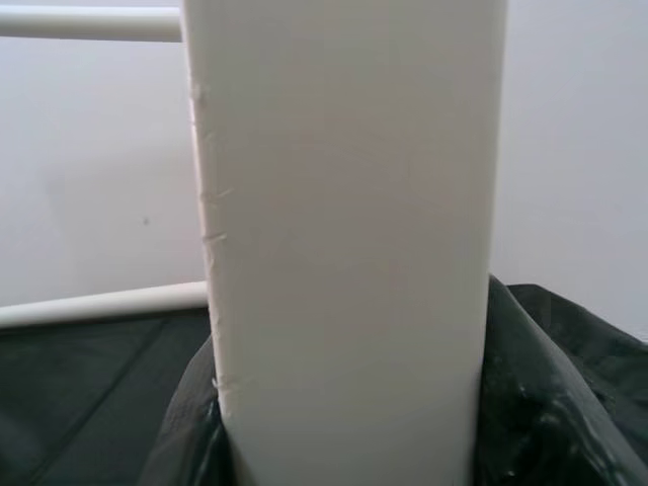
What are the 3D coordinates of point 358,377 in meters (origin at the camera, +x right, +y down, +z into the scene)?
(0.005, 0.021, 0.060)

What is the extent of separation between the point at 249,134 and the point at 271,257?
1.7 cm

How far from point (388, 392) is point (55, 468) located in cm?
35.2

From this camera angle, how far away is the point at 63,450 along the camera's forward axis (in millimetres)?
321

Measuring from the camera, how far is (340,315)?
0.193 ft

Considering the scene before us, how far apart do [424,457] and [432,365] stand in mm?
15

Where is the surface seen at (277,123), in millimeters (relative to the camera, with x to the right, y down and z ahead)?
(-6, -15, 56)

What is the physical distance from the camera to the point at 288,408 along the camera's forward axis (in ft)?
0.199

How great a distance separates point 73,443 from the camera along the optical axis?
32.9cm

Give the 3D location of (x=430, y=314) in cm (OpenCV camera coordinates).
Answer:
(1.6, 1.1, 5.9)

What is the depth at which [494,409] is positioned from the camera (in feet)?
0.191

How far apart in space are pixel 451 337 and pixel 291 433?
0.092 feet

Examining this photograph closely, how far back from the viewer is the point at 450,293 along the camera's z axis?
5.9 cm

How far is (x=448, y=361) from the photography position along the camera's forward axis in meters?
0.060

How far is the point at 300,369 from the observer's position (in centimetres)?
6.0

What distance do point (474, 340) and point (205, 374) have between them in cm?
4.1

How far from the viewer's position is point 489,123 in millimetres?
57

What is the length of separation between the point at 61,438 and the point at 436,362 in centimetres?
38.7
